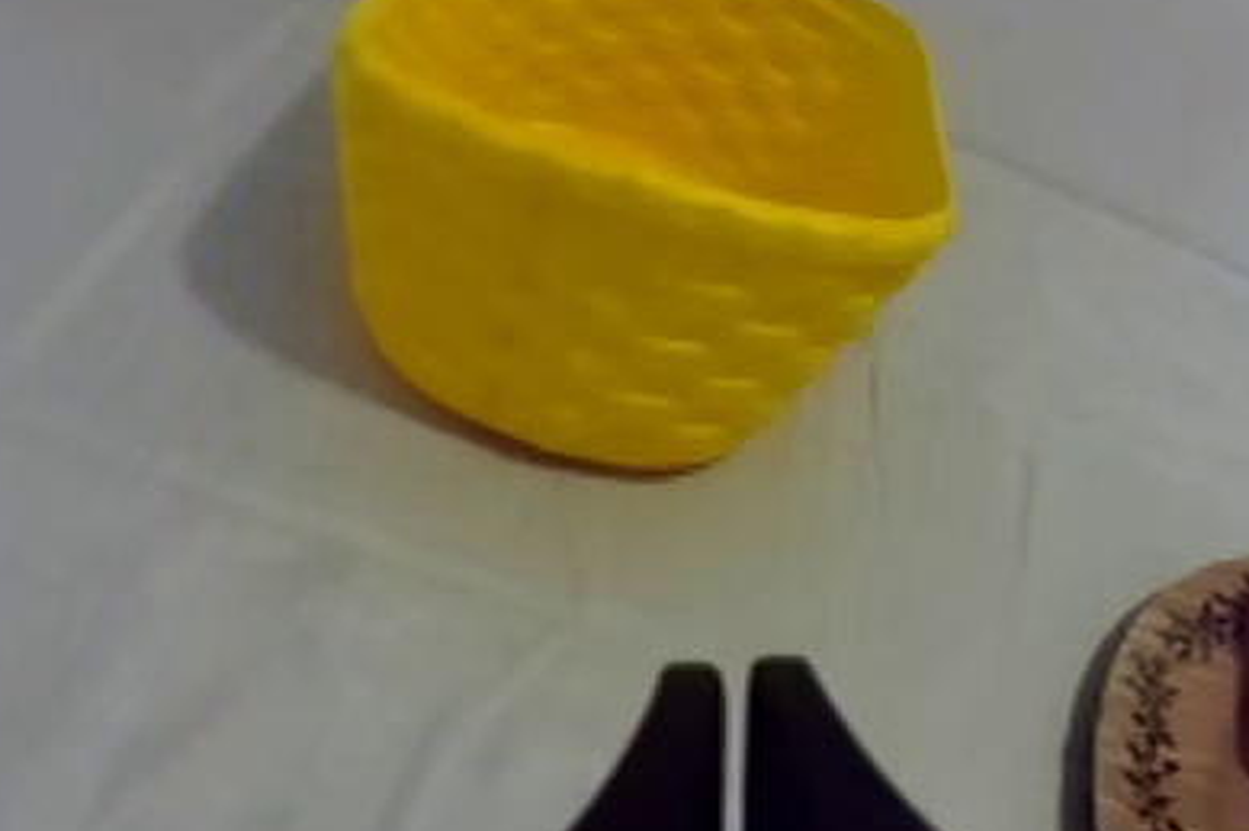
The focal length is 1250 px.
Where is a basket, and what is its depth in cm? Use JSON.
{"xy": [663, 271], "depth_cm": 33.7}
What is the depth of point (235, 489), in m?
0.361
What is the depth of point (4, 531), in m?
0.319
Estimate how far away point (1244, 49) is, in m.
0.623
